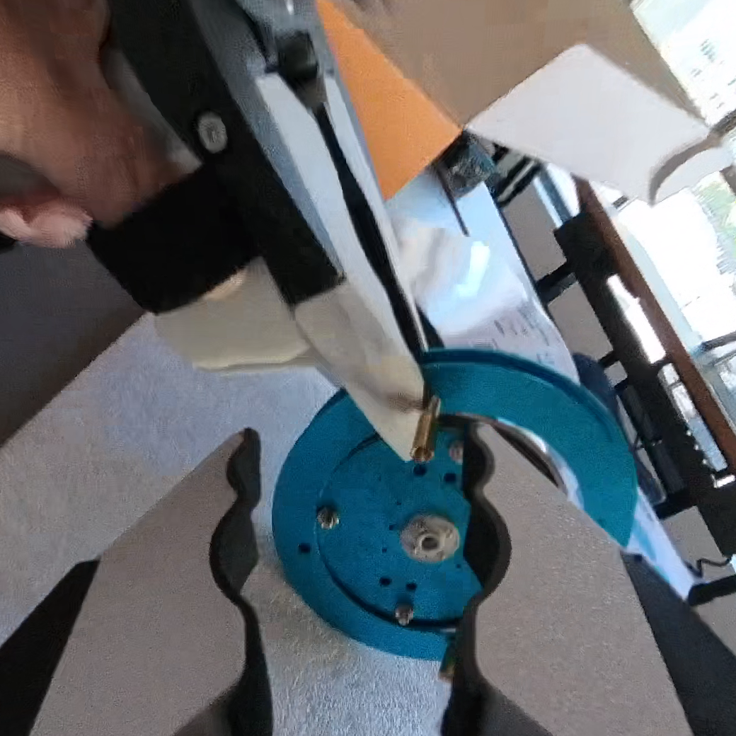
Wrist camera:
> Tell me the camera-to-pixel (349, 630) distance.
~0.201 m
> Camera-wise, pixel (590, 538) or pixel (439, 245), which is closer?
pixel (590, 538)
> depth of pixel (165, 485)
~0.187 m
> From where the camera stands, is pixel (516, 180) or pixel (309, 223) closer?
pixel (309, 223)
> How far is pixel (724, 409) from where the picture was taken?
~1.237 m
